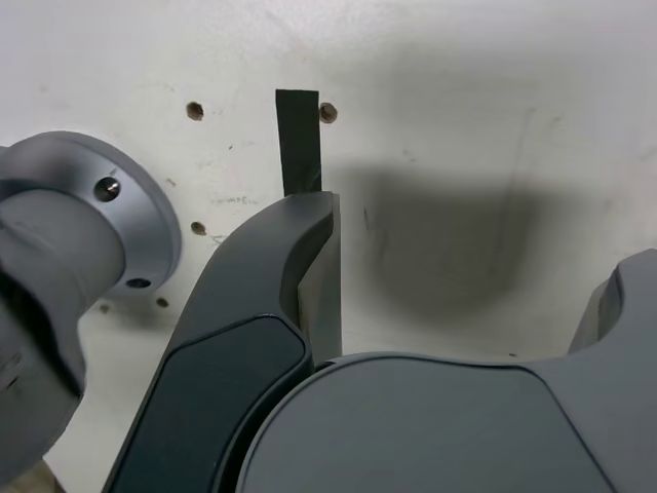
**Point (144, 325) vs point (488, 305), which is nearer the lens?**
Point (488, 305)

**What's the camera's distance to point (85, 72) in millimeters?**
193mm

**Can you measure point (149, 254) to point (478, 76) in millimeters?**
194mm

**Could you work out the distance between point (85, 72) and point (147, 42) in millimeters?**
38mm

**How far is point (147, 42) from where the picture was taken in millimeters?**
181mm

